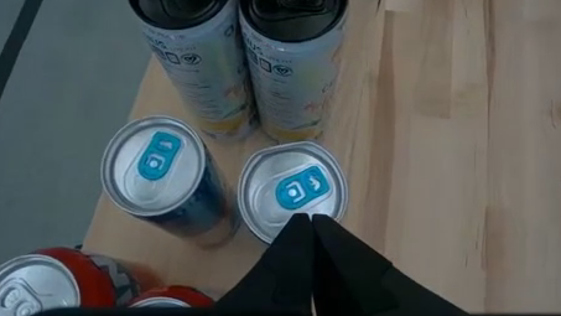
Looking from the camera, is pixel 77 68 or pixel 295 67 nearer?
pixel 295 67

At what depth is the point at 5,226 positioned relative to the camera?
4.402 feet

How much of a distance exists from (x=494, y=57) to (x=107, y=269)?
0.523 m

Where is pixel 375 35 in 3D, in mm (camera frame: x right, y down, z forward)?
(129, -166, 544)

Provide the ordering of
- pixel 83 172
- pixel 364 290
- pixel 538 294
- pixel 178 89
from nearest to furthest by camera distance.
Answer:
pixel 364 290 < pixel 178 89 < pixel 538 294 < pixel 83 172

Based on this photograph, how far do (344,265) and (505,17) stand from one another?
1.947 ft

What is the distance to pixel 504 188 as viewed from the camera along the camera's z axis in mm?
467

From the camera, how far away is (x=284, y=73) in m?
0.218

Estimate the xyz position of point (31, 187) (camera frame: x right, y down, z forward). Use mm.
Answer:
(-861, 103, 1381)

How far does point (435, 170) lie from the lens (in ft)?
1.570

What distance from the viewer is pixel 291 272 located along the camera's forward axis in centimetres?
7.0

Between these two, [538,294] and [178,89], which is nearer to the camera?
[178,89]

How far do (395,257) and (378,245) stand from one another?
2.2 centimetres

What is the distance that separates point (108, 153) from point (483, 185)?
1.392 ft

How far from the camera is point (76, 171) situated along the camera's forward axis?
139.0cm

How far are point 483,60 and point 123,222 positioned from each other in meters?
0.478

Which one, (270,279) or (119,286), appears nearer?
(270,279)

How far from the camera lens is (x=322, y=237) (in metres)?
0.088

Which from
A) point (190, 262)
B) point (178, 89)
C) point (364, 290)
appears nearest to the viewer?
point (364, 290)

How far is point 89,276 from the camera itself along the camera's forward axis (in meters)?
0.200

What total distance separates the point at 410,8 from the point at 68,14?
1.511 m

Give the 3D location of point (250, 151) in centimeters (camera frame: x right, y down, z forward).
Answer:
(-2.5, -0.5, 33.8)

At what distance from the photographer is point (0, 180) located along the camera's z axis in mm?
1395
